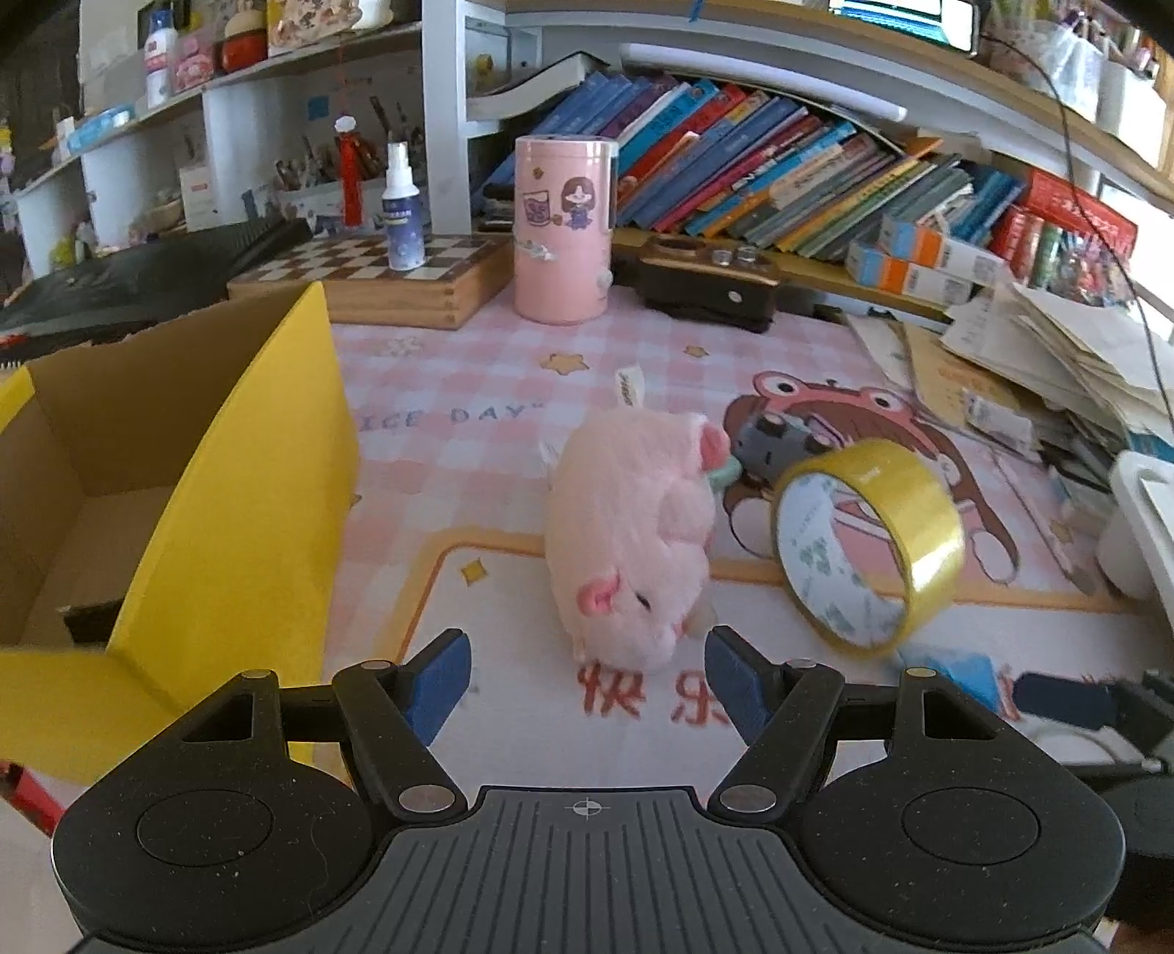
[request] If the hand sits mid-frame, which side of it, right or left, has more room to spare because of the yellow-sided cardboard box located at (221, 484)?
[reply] right
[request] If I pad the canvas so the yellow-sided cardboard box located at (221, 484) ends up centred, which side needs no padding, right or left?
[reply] right
